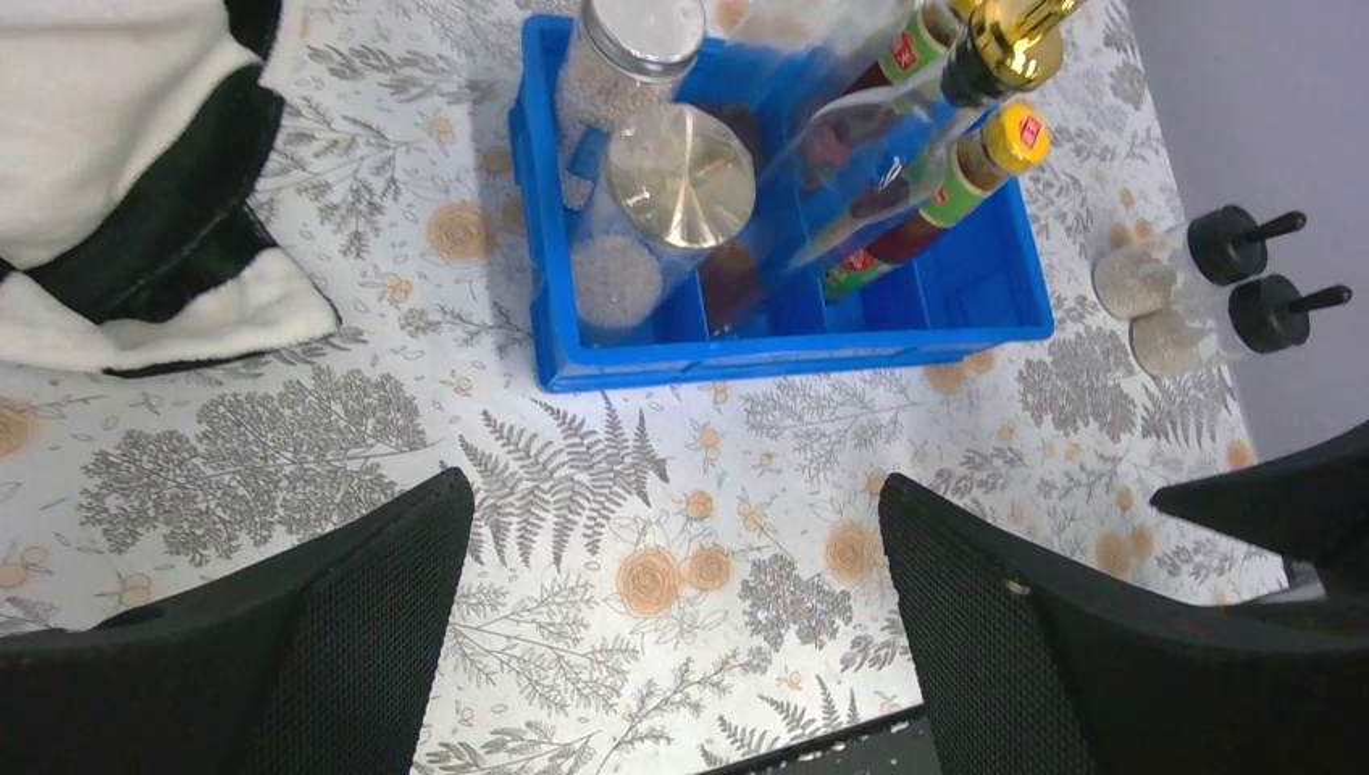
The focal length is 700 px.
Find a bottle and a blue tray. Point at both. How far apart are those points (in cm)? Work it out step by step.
Bottle: at (1004, 149), depth ≈ 33.3 cm
Blue tray: at (962, 302), depth ≈ 53.5 cm
Offset in the image plane ≈ 7.6 cm
Depth offset = 53.5 - 33.3 = 20.2 cm
Total distance = √(offset in the image plane² + depth offset²) = √(7.6² + 20.2²) = 21.6 cm
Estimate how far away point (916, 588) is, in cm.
12.6
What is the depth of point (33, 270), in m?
0.317
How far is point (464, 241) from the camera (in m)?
0.417
